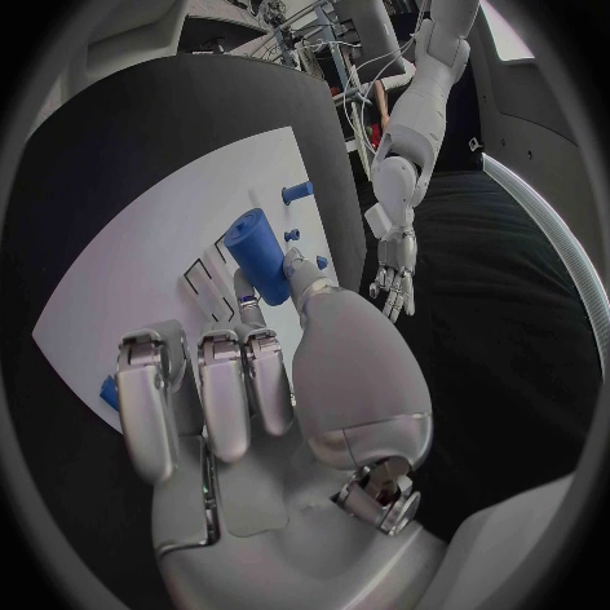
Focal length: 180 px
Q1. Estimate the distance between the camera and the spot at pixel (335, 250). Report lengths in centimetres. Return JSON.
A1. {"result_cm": 43.1}

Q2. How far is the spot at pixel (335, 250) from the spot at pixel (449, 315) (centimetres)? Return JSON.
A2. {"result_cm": 78.8}

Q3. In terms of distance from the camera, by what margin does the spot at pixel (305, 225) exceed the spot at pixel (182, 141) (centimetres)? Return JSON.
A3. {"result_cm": 17.6}

